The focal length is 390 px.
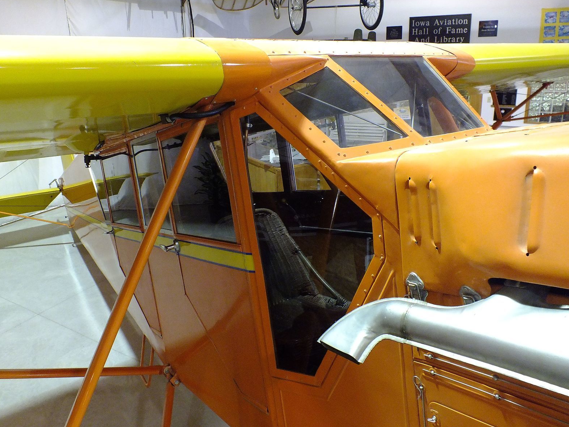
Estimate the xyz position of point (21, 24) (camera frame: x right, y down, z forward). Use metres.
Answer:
(-4.39, -3.15, 6.30)

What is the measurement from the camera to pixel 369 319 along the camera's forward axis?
1032mm

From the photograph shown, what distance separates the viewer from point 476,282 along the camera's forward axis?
1037 millimetres

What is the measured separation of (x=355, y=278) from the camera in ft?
6.18

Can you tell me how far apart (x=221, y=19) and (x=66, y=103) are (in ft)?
31.5

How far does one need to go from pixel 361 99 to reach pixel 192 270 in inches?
51.3

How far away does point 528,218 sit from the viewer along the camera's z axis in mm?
907

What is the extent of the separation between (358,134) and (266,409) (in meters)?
1.45

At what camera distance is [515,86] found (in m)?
5.26

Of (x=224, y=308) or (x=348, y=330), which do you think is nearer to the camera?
(x=348, y=330)

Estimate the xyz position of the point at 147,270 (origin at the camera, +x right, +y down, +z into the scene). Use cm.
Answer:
(-103, 43, 285)

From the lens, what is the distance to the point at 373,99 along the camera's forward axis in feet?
5.71

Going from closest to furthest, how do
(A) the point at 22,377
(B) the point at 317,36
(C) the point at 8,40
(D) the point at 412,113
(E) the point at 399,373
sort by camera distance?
(C) the point at 8,40 → (E) the point at 399,373 → (D) the point at 412,113 → (A) the point at 22,377 → (B) the point at 317,36

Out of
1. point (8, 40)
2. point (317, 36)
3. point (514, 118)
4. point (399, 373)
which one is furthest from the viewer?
point (317, 36)

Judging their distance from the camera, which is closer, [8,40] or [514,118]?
[8,40]

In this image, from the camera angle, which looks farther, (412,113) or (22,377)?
(22,377)

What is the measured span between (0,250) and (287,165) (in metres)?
7.67

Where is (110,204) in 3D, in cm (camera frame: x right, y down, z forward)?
(-162, -8, 352)

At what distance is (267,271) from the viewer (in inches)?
71.9

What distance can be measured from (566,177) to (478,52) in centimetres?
281

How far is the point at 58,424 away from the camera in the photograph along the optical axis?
296 centimetres

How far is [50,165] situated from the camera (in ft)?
31.8

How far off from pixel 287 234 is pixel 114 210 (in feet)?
7.14
